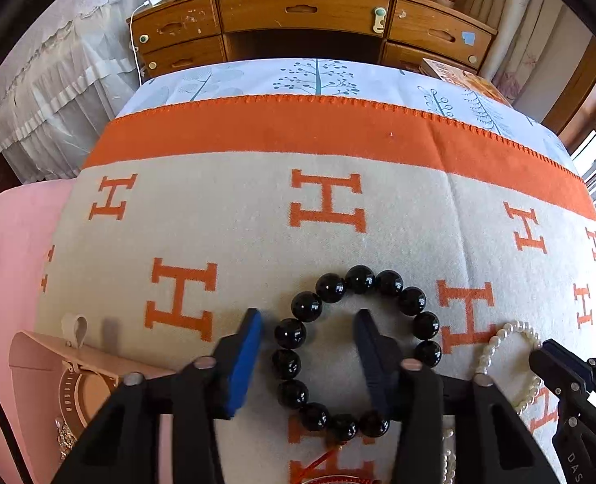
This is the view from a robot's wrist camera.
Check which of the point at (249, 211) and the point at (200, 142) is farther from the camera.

The point at (200, 142).

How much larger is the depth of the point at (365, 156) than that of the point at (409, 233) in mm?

25 mm.

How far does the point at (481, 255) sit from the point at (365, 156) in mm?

107 mm.

